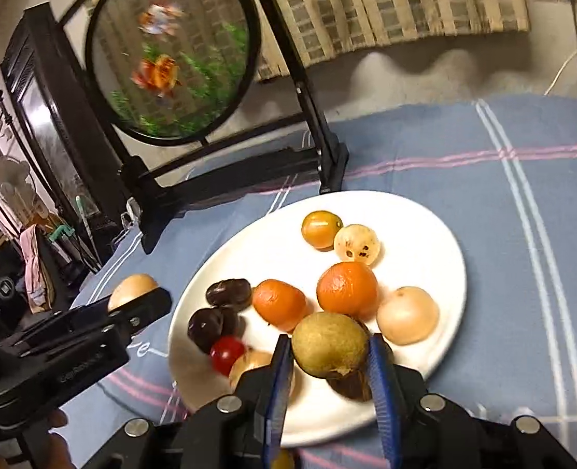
In camera coordinates, the greenish-brown round fruit seen at (331, 344) has a depth of 4.0 inches.
The camera is separated from the round goldfish panel seen at (175, 49) by 14.3 inches.
The white plate seen at (430, 241) has a depth from the camera of 9.4 inches.
Looking at the point at (106, 78) and the point at (567, 264), the camera sits closer to the point at (567, 264).
The distance from the greenish-brown round fruit seen at (331, 344) to the round goldfish panel seen at (175, 49) is 16.8 inches.
In terms of distance to the camera, between the point at (194, 204) and the cherry tomato seen at (227, 355) the larger belongs to the point at (194, 204).
